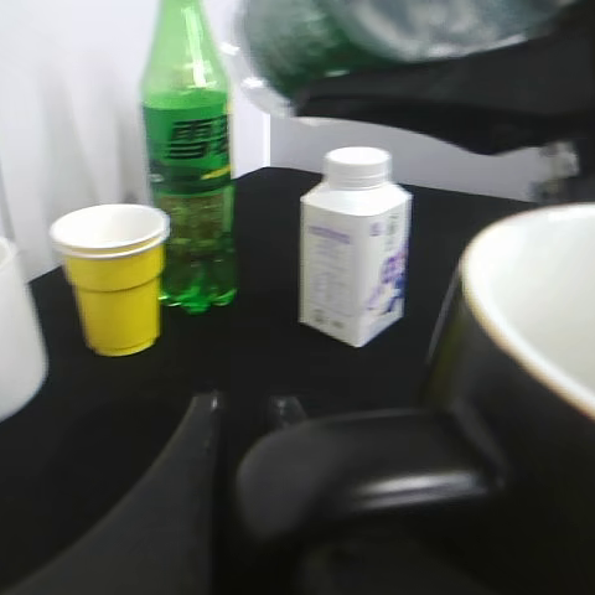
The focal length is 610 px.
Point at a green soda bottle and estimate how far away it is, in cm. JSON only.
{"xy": [186, 161], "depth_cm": 40.5}
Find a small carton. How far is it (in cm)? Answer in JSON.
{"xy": [355, 254], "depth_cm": 38.3}
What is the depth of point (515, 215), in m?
0.617
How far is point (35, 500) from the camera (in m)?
0.294
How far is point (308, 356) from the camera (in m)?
0.397
